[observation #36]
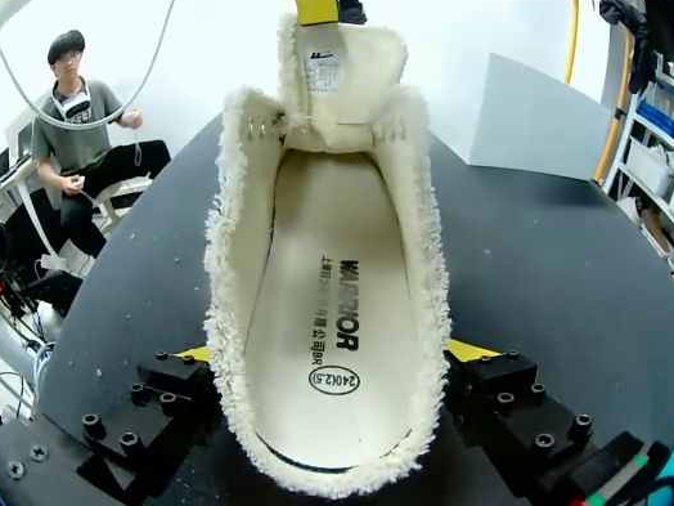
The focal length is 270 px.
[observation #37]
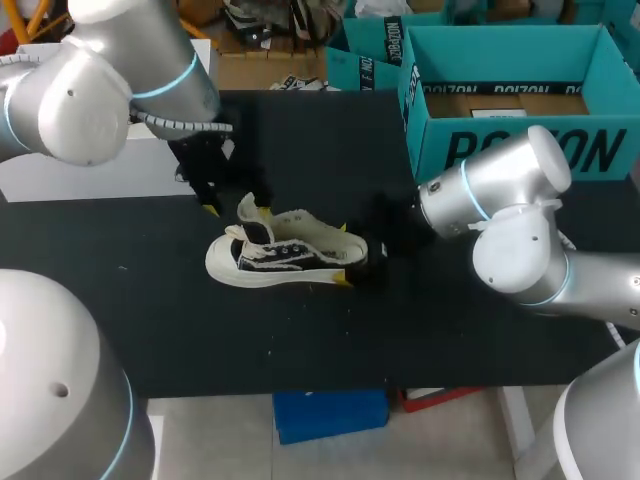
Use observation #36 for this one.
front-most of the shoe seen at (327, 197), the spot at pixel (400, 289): The spot at pixel (400, 289)
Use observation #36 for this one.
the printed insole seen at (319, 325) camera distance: 9.9 cm
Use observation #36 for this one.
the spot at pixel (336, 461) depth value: 6.3 cm
